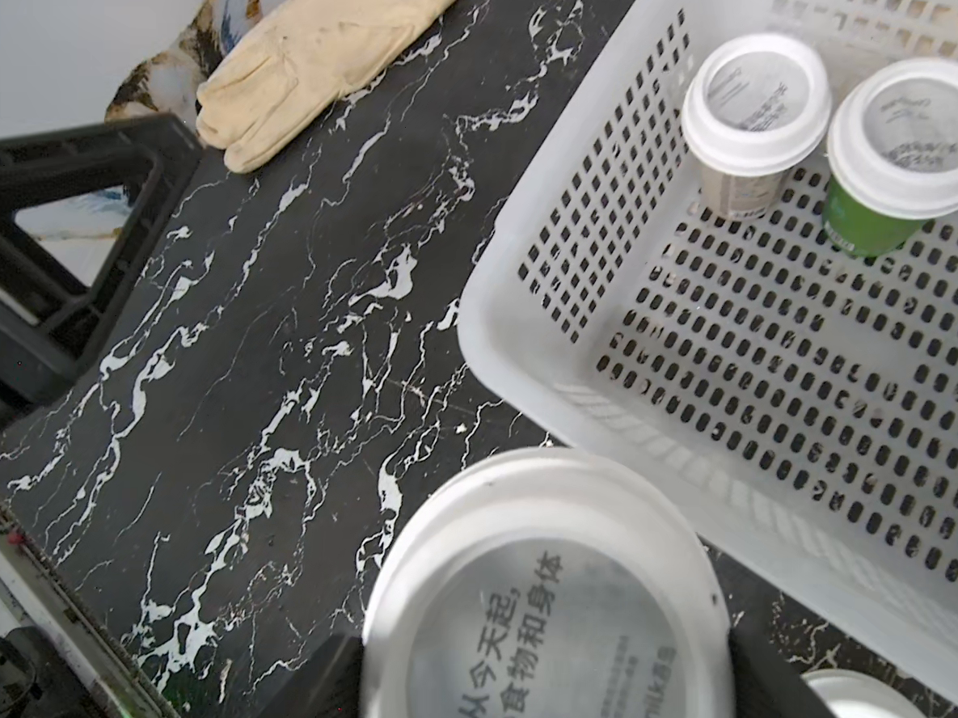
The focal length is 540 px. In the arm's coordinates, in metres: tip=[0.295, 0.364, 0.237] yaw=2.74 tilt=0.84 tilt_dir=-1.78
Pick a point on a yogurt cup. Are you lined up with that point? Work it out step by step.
Yogurt cup: at (761, 96)
Going straight down, the gripper lands at: (556, 655)
Offset right in the image ≈ 0.083 m
Offset up in the image ≈ 0.227 m
Image right, in the arm's axes = (cos(yaw), sin(yaw)) = (cos(2.74), sin(2.74)) = (-0.920, 0.391)
Image up, in the arm's axes = (-sin(yaw), cos(yaw)) = (-0.391, -0.920)
Move = offset right × image right + offset up × image up = 0.083 × (-0.920, 0.391) + 0.227 × (-0.391, -0.920) = (-0.165, -0.176) m
Target = tip + move = (0.295, 0.364) + (-0.165, -0.176) = (0.130, 0.188) m
Length of the move = √((-0.165)² + (-0.176)²) = 0.241 m
Lined up (within 0.02 m)? 0.241 ≥ 0.02, so no
